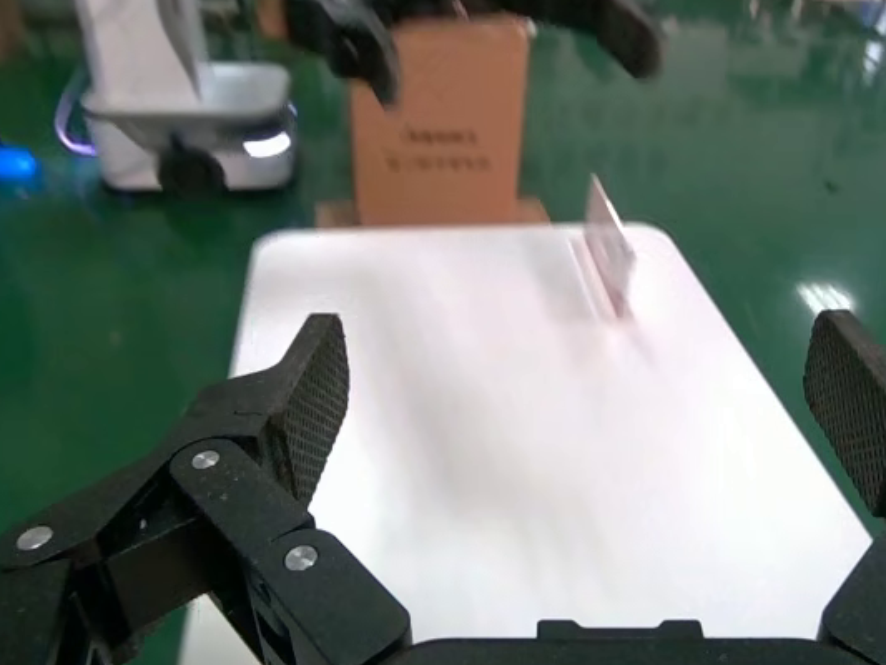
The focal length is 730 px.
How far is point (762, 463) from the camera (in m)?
0.687
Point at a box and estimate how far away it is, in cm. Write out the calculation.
Pixel: (434, 145)
Edges: (351, 123), (523, 119)
Size in the image = sqrt((523 - 351)^2 + (123 - 119)^2) = 172 px
Actual size: about 37.0 cm
Depth = focal length * actual size / size in the image = 730 * 37.0 / 172 = 157.0 cm
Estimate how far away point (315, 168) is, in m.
2.672
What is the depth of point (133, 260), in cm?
220.0
